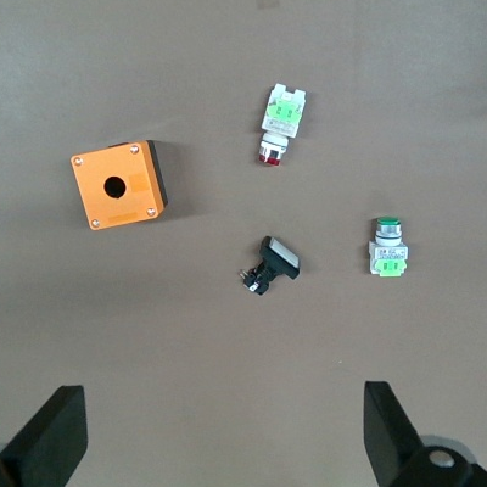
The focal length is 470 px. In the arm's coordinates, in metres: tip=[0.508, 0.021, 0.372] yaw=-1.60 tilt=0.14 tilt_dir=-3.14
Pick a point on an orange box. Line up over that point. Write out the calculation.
Orange box: pixel (117, 177)
Where the gripper would land: (247, 194)
Offset right in the picture: about -0.127 m
Offset up in the picture: about 0.031 m
Picture right, in the arm's axes = (cos(yaw), sin(yaw)) = (cos(-1.60), sin(-1.60)) = (-0.029, -1.000)
Picture up, in the arm's axes = (-sin(yaw), cos(yaw)) = (1.000, -0.029)
Move = offset right * picture right + offset up * picture up = -0.127 * (-0.029, -1.000) + 0.031 * (1.000, -0.029) = (0.035, 0.126) m
New position = tip + move = (0.508, 0.021) + (0.035, 0.126) = (0.543, 0.147) m
Distance to move = sqrt(0.035^2 + 0.126^2) = 0.131 m
Lined up already (within 0.02 m)? 0.131 >= 0.02, so no
